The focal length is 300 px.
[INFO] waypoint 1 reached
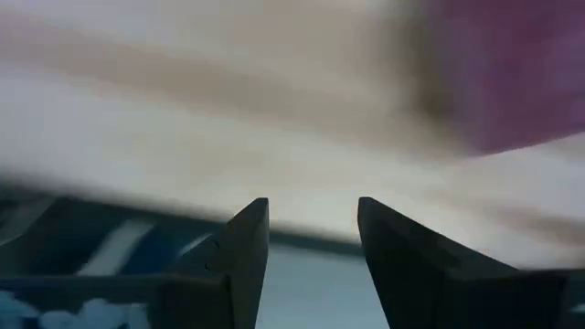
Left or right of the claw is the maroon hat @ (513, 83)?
Right, I think.
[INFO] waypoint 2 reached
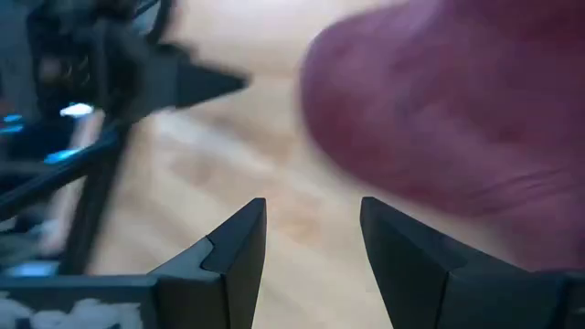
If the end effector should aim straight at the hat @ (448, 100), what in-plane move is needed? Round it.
Just 4 inches right and 1 inch up.
